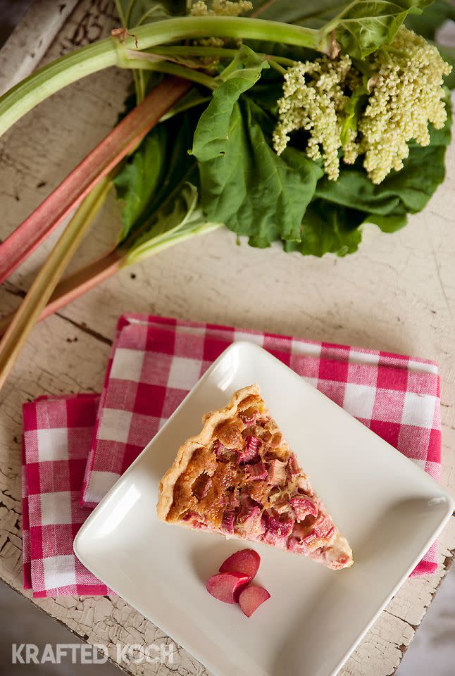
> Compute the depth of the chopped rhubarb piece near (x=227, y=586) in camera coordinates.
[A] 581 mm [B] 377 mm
A
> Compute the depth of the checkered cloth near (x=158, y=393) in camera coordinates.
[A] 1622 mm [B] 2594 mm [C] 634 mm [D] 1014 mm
C
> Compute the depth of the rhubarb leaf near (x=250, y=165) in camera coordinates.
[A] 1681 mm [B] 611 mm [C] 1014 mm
B
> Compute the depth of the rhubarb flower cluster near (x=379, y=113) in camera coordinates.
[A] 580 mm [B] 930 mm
A
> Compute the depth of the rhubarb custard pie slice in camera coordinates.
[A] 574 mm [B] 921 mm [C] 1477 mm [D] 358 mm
A
